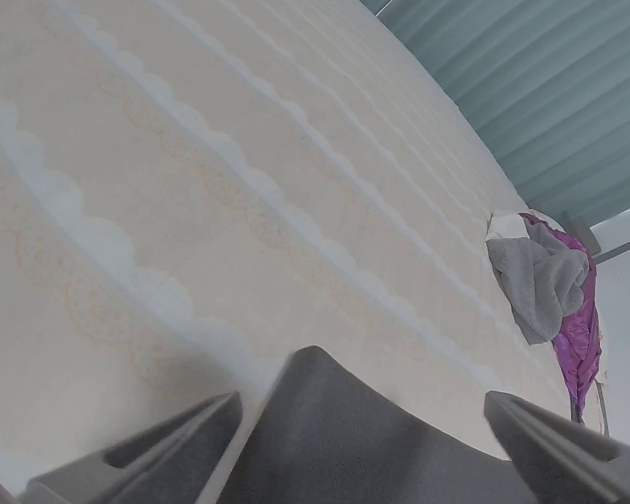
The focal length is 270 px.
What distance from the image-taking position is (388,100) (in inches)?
13.60

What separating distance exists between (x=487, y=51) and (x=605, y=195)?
1066mm

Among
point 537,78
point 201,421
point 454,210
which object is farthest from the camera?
point 537,78

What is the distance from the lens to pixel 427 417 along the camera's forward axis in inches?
5.33

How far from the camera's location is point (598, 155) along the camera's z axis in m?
0.908

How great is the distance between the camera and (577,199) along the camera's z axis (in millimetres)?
1116

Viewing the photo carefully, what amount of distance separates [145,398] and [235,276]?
0.058m

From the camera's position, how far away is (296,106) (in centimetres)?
19.9

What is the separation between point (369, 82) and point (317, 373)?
37.2 centimetres

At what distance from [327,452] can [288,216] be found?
11.4 centimetres

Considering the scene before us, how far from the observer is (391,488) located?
90mm

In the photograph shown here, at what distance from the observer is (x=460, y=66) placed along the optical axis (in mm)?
1060

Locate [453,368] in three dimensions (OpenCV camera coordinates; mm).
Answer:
(98, 85, 169)

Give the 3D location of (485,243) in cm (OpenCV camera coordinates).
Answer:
(23.4, -1.4, 32.8)

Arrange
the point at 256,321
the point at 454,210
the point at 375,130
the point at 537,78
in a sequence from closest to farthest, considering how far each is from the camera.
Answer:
the point at 256,321 < the point at 375,130 < the point at 454,210 < the point at 537,78

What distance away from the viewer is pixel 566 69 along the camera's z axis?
30.97 inches

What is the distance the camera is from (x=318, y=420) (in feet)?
0.307

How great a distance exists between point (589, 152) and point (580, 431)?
5.699 ft

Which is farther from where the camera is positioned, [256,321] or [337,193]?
[337,193]

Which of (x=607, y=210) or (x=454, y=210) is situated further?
(x=607, y=210)

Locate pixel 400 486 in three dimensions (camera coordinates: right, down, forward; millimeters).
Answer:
(34, 106, 92)

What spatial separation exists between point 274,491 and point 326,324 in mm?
76

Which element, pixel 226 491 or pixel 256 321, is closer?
pixel 226 491
